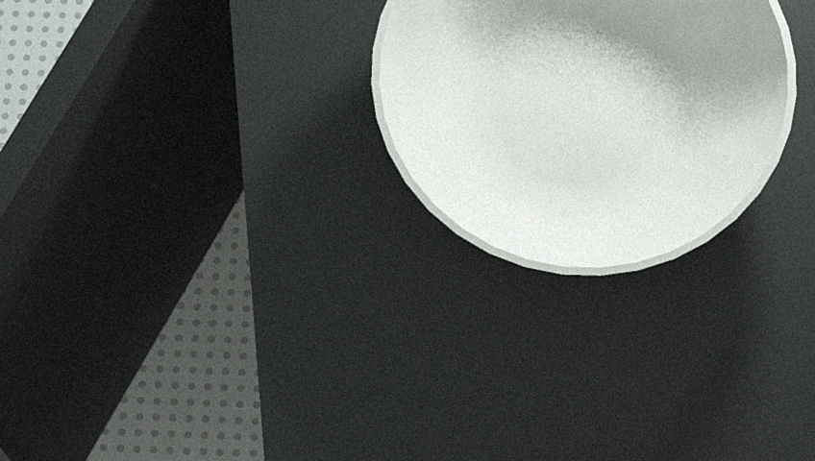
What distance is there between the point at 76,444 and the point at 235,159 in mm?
164

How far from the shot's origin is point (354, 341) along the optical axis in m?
0.830

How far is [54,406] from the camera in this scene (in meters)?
1.040

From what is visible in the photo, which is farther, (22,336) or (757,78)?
(22,336)

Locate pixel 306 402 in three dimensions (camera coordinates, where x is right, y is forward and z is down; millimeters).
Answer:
(-37, 823, 63)

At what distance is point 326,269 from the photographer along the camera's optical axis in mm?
838

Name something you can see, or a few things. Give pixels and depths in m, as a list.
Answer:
- bowl [584,121]: 0.851 m

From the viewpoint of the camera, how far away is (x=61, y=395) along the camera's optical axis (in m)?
1.041

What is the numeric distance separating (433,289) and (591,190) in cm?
7.0

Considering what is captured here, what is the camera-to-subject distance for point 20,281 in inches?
35.65

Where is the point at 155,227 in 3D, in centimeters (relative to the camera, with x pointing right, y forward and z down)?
(-11.9, 105.7, -0.2)

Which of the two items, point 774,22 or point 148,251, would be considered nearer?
point 774,22

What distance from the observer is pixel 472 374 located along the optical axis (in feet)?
2.708

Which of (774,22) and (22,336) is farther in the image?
(22,336)

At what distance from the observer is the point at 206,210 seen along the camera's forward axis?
113.3 centimetres

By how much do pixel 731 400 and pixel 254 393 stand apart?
38.8 cm

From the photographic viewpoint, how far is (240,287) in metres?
1.172

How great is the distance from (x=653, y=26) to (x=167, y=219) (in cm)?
30.5
